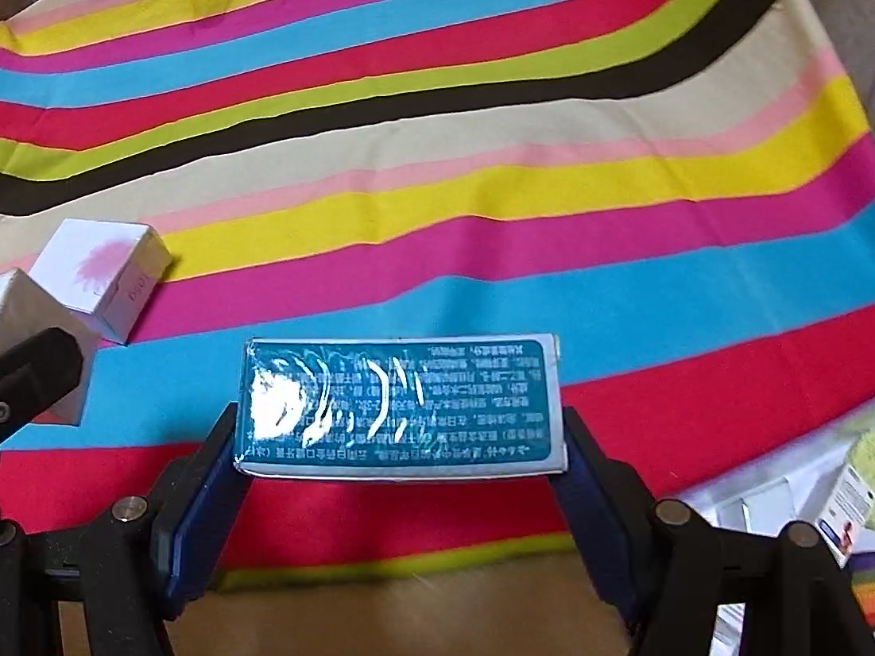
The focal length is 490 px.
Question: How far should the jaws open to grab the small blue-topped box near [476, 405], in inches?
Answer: approximately 1.1 inches

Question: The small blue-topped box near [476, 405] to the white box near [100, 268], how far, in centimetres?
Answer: approximately 24.0 centimetres

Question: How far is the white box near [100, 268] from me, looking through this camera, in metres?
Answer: approximately 0.243 metres

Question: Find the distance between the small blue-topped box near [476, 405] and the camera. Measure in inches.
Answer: approximately 3.7 inches

